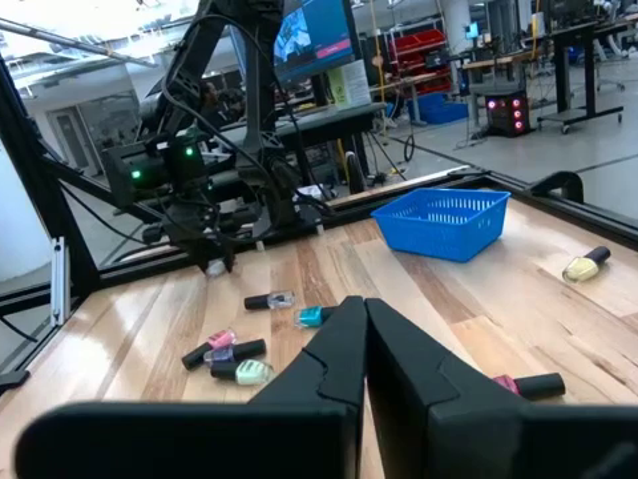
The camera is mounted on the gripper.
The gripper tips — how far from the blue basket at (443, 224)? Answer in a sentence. It measures 0.416 m.
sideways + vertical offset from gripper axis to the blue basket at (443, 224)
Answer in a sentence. The alignment correction needed for the blue basket at (443, 224) in the gripper's frame is 0.127 m right and 0.103 m down.
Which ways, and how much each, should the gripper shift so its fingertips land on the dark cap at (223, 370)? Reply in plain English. 0.108 m left, 0.206 m down and 0.246 m forward to reach the dark cap at (223, 370).
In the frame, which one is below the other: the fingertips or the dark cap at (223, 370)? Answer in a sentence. In the frame, the dark cap at (223, 370) is below the fingertips.
